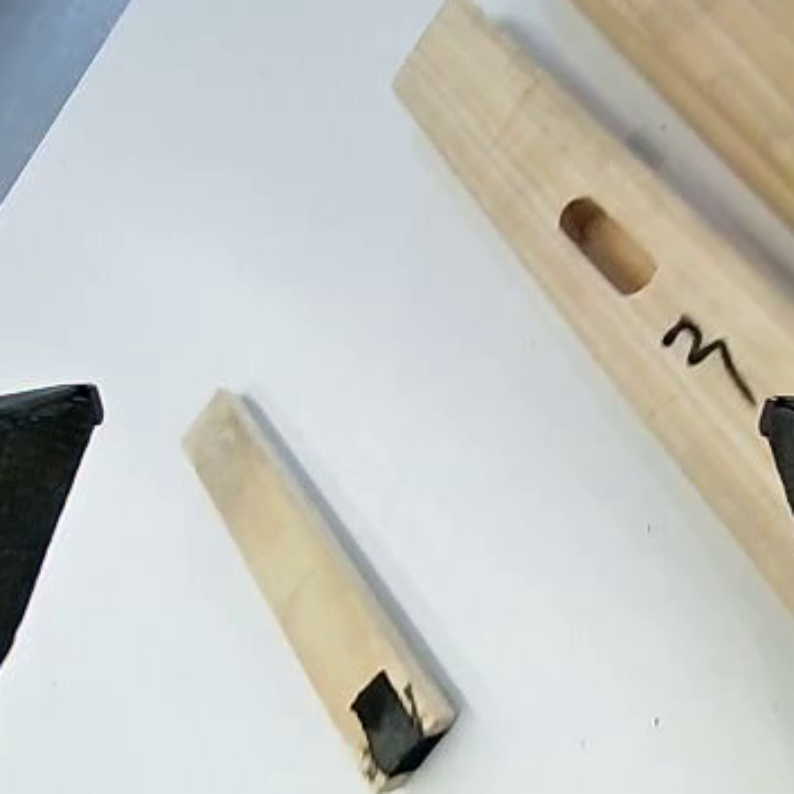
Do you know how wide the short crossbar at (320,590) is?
About 0.027 m.
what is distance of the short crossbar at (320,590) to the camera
About 0.186 m.
